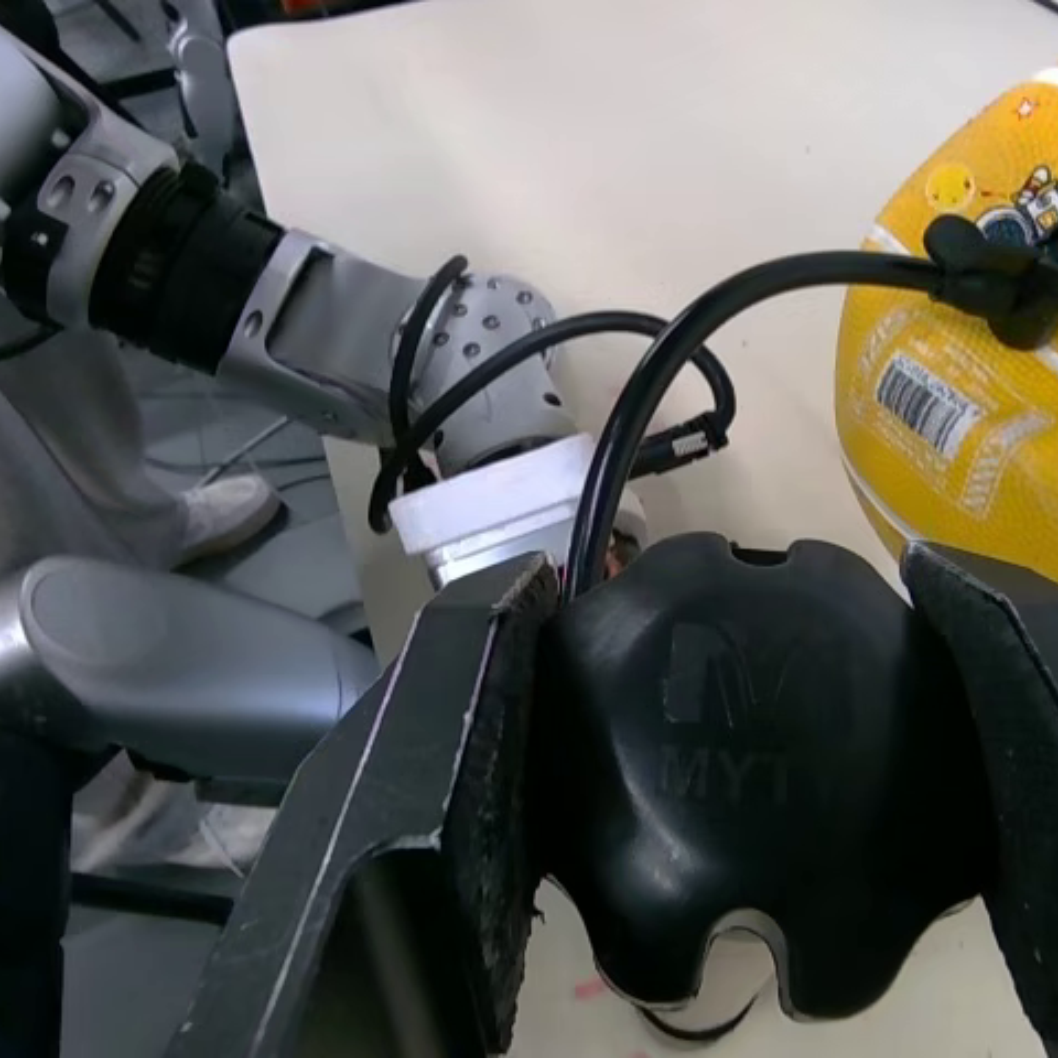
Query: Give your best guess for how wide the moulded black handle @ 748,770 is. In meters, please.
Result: around 0.039 m
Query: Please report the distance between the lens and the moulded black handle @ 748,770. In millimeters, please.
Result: around 73 mm
